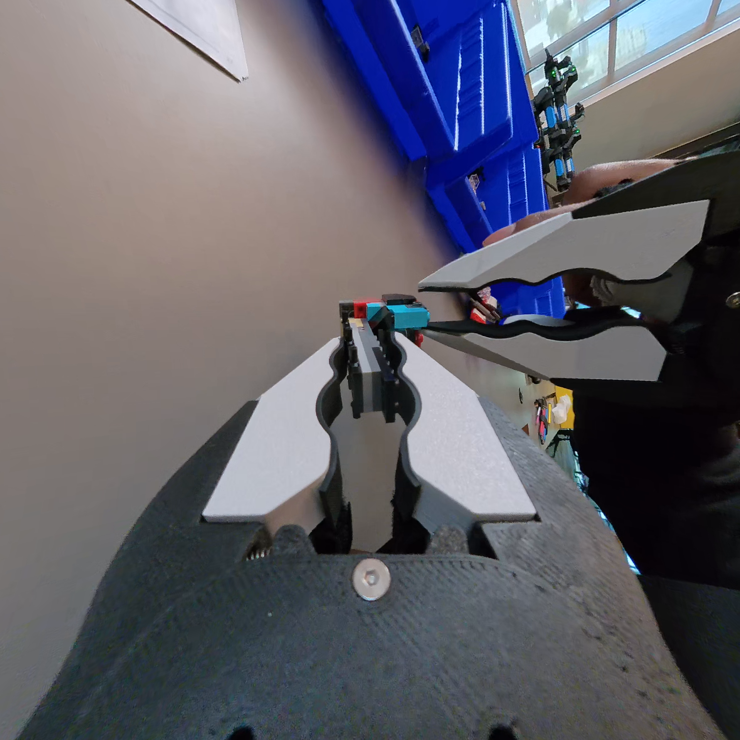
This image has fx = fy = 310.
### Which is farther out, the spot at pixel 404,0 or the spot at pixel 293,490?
The spot at pixel 404,0.

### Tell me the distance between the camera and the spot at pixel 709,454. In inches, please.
9.7 inches.

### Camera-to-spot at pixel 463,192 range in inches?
13.8 inches.

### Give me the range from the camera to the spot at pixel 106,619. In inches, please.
1.9 inches.

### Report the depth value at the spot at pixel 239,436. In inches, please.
3.2 inches.

